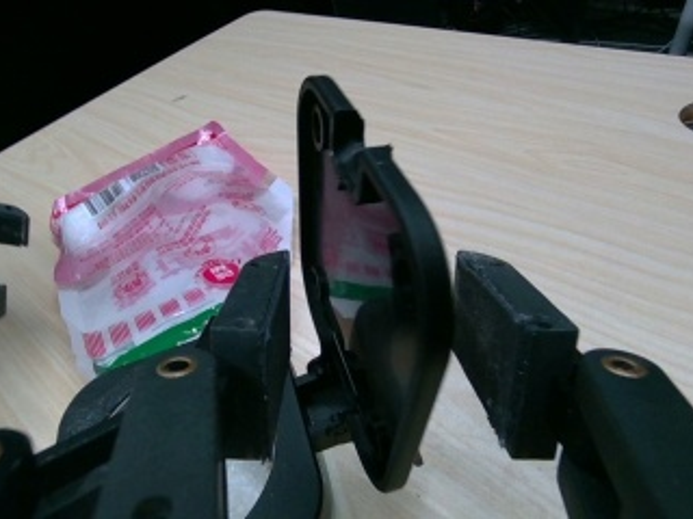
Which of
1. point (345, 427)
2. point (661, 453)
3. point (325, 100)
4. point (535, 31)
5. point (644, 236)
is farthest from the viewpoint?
point (535, 31)

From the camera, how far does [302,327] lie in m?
0.254

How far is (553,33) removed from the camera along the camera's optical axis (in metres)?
1.591

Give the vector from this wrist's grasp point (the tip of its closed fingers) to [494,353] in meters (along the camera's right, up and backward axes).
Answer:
(0.020, -0.010, 0.031)

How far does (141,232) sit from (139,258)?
0.031 meters

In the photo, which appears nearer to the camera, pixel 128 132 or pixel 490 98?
pixel 490 98

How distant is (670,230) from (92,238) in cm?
35.2

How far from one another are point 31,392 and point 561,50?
478mm

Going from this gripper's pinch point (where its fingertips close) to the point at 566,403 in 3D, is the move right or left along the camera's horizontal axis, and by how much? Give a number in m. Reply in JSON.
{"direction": "right", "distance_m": 0.029}

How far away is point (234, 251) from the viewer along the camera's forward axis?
0.874 ft

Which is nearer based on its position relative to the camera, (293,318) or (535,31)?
(293,318)

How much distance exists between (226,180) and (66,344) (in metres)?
0.139

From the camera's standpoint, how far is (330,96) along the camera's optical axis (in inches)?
2.92

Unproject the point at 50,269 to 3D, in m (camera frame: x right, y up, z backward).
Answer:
(-0.208, -0.007, -0.323)

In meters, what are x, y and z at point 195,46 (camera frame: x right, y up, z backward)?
(-0.187, 0.265, -0.577)

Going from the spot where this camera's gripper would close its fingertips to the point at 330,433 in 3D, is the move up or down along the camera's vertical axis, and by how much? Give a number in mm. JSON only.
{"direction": "down", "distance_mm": 41}

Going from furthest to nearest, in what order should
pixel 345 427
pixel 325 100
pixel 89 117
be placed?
pixel 89 117
pixel 345 427
pixel 325 100

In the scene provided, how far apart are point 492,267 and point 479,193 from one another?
0.225m

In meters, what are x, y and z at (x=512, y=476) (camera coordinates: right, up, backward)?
(0.066, -0.086, -0.188)

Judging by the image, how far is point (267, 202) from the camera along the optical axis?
0.980 feet

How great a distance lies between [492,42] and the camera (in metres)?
0.454

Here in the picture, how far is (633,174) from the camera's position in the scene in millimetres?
298

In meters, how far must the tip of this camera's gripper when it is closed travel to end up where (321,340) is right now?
0.034

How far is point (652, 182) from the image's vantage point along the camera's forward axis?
0.289 m

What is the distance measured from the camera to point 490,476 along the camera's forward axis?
189mm
